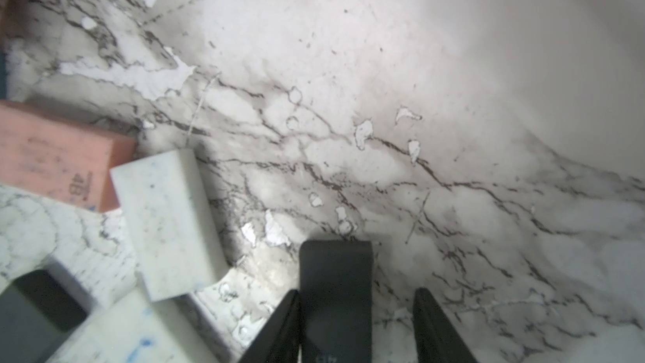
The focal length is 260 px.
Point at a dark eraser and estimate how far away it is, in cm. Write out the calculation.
Position in the image: (335, 262)
Endpoints: (301, 312), (371, 312)
Size in the image = 371 - 301 = 70 px
Actual size ≈ 2.3 cm
Distance from the camera = focal length · actual size / size in the image = 260 · 2.3 / 70 = 8.5 cm
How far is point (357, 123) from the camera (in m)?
0.093
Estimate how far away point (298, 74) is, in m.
0.093
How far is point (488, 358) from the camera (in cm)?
9.8
